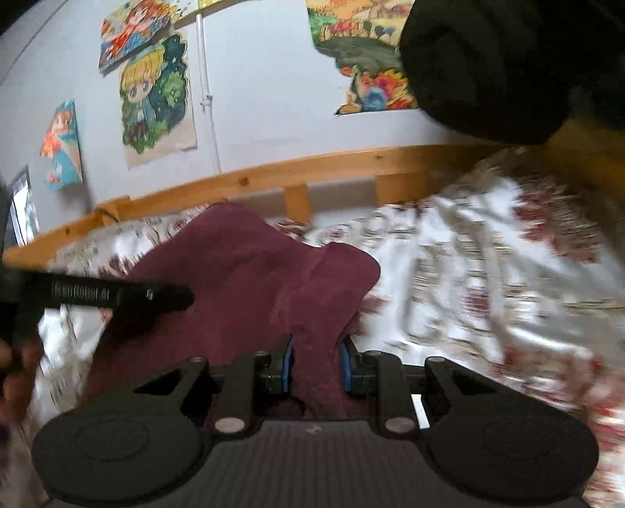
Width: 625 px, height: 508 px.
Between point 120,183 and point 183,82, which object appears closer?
point 183,82

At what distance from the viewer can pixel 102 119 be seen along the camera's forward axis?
2.044ft

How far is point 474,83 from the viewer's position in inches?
9.84

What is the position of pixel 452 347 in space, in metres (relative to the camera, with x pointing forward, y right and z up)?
(0.261, 0.137, -0.077)

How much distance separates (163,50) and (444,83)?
2.379ft

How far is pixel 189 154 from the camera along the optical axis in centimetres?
64.5

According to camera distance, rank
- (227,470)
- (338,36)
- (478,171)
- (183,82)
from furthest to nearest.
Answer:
(183,82) → (338,36) → (478,171) → (227,470)

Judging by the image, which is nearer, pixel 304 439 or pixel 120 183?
pixel 304 439

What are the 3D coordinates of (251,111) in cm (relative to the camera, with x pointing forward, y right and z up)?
(58.8, -14.9, 37.1)

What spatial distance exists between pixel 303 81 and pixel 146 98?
444mm

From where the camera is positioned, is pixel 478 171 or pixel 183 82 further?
pixel 183 82

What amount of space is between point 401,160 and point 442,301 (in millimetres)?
327

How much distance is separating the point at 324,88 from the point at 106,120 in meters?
0.668

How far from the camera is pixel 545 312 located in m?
0.221

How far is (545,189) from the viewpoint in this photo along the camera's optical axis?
1.014 ft

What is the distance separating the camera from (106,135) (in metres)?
0.643

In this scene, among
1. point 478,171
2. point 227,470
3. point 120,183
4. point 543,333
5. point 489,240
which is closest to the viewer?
point 227,470

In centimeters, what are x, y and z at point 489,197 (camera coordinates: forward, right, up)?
(36.6, 25.8, 11.1)

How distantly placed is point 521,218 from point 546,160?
163 mm

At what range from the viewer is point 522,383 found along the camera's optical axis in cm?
18.8

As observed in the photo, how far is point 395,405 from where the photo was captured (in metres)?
0.063

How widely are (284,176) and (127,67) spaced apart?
63.3cm

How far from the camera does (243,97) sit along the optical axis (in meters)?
0.577
